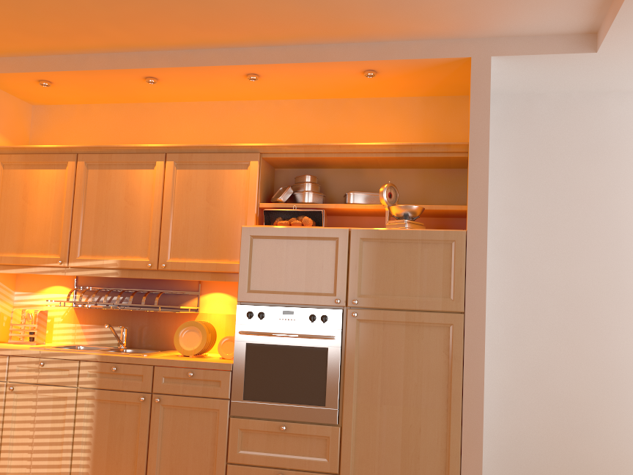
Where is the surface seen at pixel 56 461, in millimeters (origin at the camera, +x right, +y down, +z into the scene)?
(-1443, 1244, 3605)

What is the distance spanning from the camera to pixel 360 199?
12.4ft

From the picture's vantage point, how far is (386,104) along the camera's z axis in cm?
406

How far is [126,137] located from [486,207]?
8.15 ft

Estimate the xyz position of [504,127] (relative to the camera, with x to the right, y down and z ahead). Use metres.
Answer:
(1.12, -0.66, 3.89)

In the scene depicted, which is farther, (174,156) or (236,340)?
(174,156)

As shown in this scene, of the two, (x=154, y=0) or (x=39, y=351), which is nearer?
(x=154, y=0)

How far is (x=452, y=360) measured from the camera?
3210 mm

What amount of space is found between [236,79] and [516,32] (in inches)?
63.1

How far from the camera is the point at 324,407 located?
3.32 metres

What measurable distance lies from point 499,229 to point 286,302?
1356 millimetres

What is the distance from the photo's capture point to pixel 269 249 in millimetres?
3488

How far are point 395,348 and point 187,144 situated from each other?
174cm

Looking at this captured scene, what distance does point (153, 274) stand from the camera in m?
3.93

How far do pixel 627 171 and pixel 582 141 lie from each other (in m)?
0.30

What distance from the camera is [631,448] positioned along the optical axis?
3533 mm

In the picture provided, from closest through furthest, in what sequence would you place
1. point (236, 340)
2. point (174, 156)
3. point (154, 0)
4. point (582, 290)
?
point (154, 0)
point (236, 340)
point (582, 290)
point (174, 156)

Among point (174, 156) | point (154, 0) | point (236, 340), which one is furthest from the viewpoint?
point (174, 156)

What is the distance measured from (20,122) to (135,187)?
1.14m

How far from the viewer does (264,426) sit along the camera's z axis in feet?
11.1

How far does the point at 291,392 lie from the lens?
11.0 ft

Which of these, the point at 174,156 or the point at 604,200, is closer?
the point at 604,200

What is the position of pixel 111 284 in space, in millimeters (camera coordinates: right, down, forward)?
(-1356, 309, 4308)
